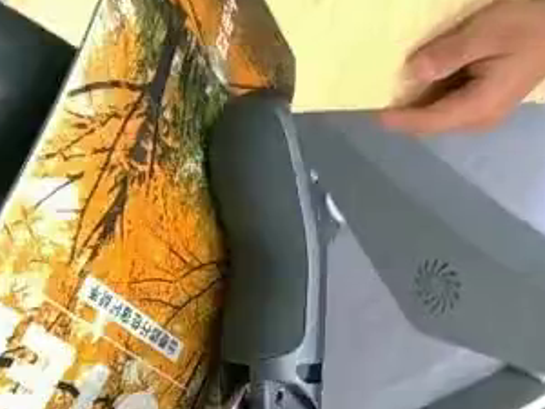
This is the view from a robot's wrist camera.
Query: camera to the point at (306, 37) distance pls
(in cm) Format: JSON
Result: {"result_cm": 42}
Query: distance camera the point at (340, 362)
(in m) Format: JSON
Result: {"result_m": 2.78}
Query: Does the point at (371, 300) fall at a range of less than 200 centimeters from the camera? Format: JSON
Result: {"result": false}
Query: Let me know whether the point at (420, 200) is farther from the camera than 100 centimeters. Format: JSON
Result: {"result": true}
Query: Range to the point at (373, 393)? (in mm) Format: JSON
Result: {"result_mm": 3106}
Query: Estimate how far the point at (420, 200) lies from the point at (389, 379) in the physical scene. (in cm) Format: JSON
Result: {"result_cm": 187}
